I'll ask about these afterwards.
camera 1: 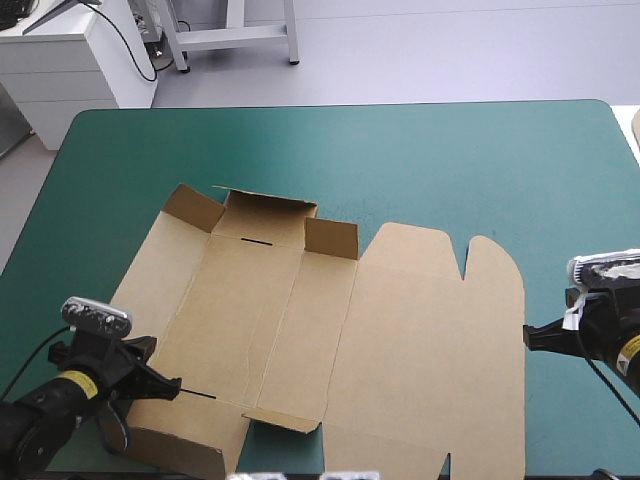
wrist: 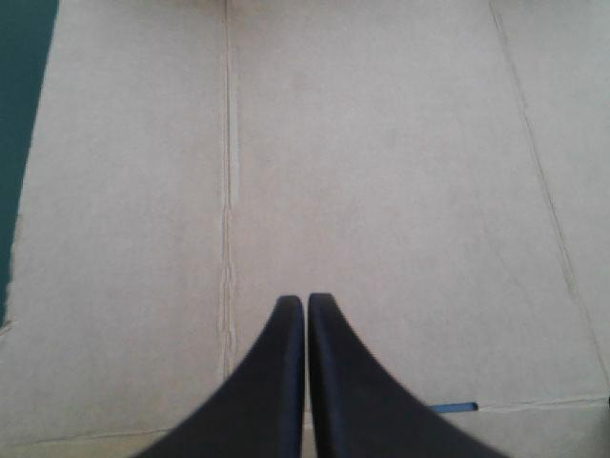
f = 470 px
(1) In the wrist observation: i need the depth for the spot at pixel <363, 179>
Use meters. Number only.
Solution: 0.275
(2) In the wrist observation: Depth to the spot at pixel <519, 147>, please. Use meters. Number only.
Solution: 0.282
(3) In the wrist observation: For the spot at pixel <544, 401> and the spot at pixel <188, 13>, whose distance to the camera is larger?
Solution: spot at pixel <188, 13>
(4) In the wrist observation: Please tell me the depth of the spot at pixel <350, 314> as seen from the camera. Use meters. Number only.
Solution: 0.246
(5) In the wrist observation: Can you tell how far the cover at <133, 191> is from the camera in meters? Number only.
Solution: 0.273
